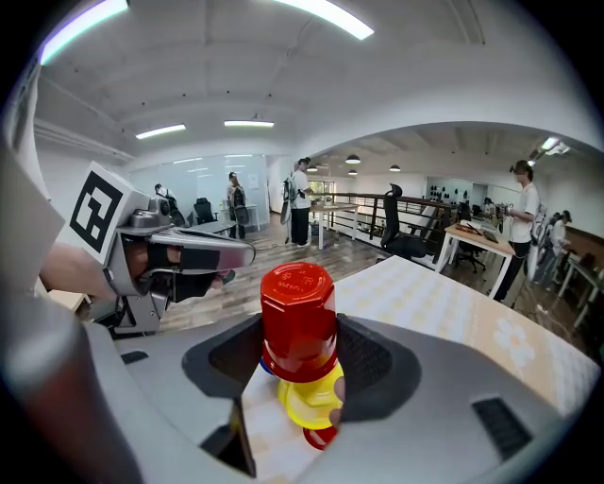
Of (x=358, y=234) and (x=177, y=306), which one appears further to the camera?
(x=358, y=234)

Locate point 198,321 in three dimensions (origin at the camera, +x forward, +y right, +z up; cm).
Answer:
(108.5, -97.3, -71.0)

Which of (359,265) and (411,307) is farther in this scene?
(359,265)

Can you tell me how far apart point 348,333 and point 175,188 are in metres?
5.250

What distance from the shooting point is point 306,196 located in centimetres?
234.9

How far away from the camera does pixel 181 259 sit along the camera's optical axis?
0.103 meters

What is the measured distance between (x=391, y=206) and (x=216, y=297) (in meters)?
2.309

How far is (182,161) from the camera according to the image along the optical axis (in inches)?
121.52

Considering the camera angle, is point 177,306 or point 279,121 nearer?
point 177,306

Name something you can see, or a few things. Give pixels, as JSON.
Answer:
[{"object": "yellow cup", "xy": [307, 402]}, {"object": "bottom red cup", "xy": [319, 439]}]

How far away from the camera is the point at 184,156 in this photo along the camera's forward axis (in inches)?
119.97

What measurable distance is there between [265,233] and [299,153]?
2.938m

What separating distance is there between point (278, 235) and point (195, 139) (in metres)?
3.822

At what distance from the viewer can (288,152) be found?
4291 millimetres

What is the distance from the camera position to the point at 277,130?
12.584 feet

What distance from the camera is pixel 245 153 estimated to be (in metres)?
3.800

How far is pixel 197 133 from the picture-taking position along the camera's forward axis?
292.3 cm

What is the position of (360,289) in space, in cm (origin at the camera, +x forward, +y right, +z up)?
(41.8, 18.4, -13.4)
